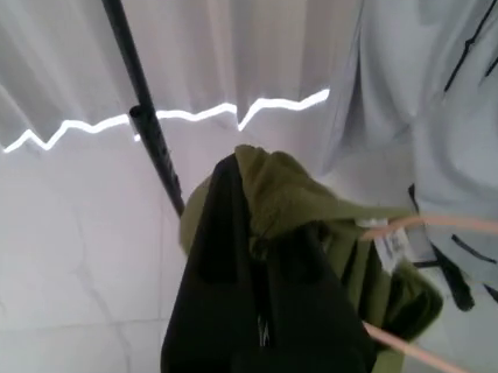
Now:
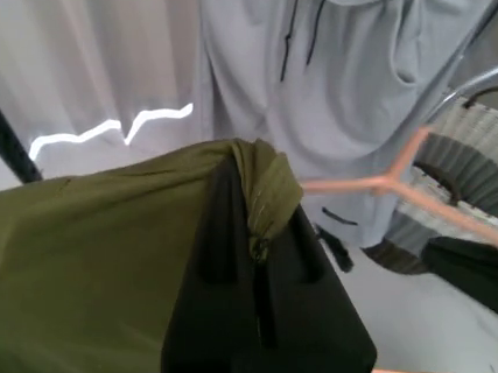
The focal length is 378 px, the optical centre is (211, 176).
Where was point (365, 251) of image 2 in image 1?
[494, 293]
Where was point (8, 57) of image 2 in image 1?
[145, 33]
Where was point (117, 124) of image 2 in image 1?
[233, 108]
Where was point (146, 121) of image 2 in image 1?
[261, 109]
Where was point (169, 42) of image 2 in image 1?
[302, 31]
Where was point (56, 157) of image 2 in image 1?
[171, 132]
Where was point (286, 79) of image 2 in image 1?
[452, 89]
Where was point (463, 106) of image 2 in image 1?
out of view
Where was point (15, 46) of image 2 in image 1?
[153, 23]
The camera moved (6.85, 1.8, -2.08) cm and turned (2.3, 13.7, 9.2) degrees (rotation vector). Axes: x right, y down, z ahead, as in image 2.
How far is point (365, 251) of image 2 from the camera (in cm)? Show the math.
In image 1: (494, 293)
Lens distortion: too large to triangulate
Estimated depth ~ 122.1 cm
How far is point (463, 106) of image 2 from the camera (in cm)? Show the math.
In image 1: out of view, so can't triangulate
Estimated depth ~ 99.4 cm
